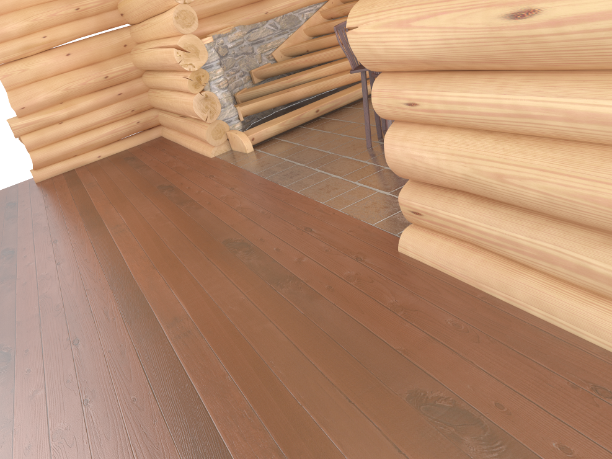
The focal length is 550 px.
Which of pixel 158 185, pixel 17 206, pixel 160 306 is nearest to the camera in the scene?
pixel 160 306

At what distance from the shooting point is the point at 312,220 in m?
4.66

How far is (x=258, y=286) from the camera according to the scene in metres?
3.88

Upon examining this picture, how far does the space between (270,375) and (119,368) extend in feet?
3.55

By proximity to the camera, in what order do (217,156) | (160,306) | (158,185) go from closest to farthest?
(160,306) → (158,185) → (217,156)

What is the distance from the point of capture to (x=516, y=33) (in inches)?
86.8

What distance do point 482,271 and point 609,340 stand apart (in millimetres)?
794

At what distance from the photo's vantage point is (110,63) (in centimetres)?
956

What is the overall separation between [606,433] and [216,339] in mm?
2155

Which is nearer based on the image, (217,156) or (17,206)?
(217,156)

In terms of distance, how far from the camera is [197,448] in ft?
8.53

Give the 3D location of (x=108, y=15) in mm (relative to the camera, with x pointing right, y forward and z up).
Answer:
(-3379, 9399, 3671)

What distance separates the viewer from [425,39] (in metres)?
2.70

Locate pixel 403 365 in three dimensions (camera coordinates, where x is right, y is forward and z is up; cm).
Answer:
(48, 272, -67)

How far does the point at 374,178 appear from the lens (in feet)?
16.9

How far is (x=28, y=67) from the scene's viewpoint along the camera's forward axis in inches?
357

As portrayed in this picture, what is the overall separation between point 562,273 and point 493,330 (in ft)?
1.42

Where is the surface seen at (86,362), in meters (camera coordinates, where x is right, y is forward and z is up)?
(-1.43, 3.59, -0.87)

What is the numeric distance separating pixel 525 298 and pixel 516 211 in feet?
1.48

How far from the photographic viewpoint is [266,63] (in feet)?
29.6

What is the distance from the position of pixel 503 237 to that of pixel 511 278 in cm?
23

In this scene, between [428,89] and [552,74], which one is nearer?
[552,74]
